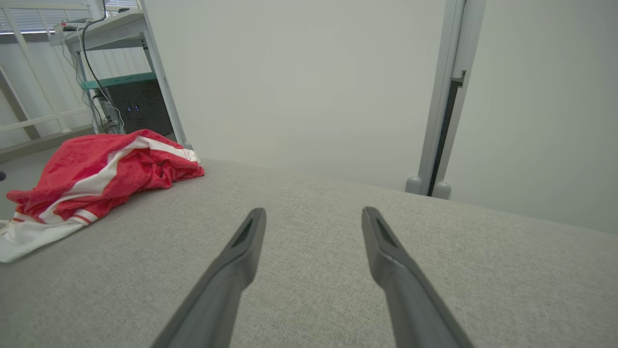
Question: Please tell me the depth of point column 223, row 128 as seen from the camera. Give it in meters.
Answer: 0.906

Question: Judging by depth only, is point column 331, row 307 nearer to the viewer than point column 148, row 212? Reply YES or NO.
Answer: YES

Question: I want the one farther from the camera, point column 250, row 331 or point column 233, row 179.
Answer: point column 233, row 179

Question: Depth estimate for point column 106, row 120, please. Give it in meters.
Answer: 1.504

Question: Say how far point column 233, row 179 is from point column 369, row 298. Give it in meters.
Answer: 0.308

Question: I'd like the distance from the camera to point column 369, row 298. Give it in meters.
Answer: 0.185

